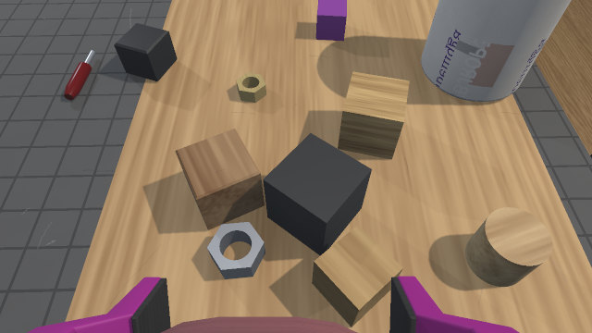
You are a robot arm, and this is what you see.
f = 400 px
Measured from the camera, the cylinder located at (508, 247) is 18.8 centimetres away.
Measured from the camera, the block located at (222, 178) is 20.4 centimetres away.
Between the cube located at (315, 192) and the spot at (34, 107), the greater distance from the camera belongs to the spot at (34, 107).
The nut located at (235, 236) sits 21.6 centimetres from the camera.
